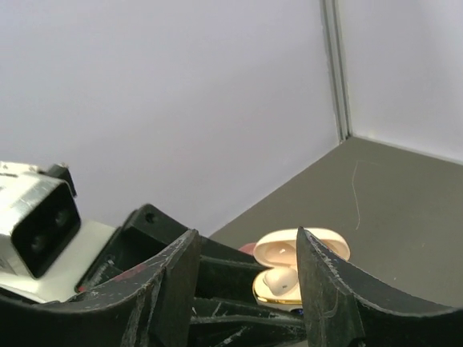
The earbud at pixel (x=280, y=279) sits 1.4 inches from the gripper's fingertips.
The charging case at pixel (x=275, y=249) lies ahead of the gripper tips, along the gripper axis, by 0.4 inches.
Centering the tool tip on the charging case at pixel (x=275, y=249) calls for a sideways translation of 0.6 inches to the right.
